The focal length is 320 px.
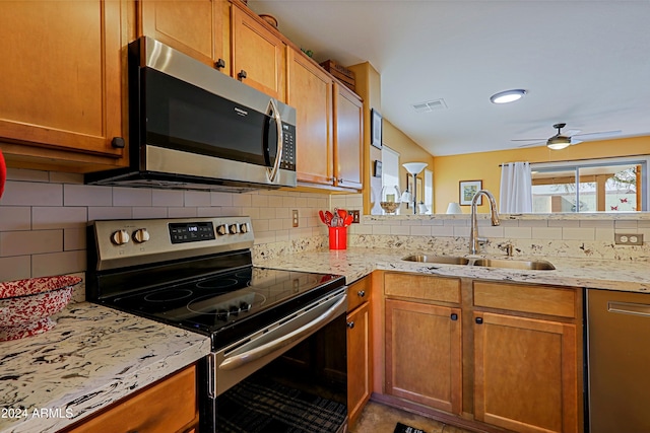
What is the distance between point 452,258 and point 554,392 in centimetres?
85

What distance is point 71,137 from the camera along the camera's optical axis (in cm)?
83

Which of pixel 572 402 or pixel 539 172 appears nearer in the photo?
pixel 572 402

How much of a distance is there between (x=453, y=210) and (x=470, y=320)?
11.5 feet

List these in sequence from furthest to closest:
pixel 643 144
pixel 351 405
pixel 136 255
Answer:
pixel 643 144 → pixel 351 405 → pixel 136 255

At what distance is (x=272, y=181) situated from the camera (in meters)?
1.39

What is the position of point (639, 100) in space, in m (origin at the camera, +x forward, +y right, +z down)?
(3.36, 3.29, -1.21)

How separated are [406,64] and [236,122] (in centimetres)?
176

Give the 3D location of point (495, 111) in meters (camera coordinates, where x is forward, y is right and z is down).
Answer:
(3.70, 1.97, -1.22)

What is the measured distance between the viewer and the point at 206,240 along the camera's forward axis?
4.88 feet

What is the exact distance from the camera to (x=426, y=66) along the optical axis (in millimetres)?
2494

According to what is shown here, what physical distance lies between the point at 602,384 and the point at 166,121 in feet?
6.40

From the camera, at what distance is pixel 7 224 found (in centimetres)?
95

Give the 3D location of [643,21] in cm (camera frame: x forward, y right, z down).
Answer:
(193, 192, -118)

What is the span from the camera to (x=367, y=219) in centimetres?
246

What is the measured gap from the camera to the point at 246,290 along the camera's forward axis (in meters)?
1.24

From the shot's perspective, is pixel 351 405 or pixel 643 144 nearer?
pixel 351 405

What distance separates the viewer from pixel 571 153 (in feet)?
18.3

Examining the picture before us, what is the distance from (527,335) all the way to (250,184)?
1.41 metres

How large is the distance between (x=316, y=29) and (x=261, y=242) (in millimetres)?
1359

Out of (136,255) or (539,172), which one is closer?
(136,255)

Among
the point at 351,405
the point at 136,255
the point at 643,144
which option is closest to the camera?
the point at 136,255

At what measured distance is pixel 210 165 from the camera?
3.68ft
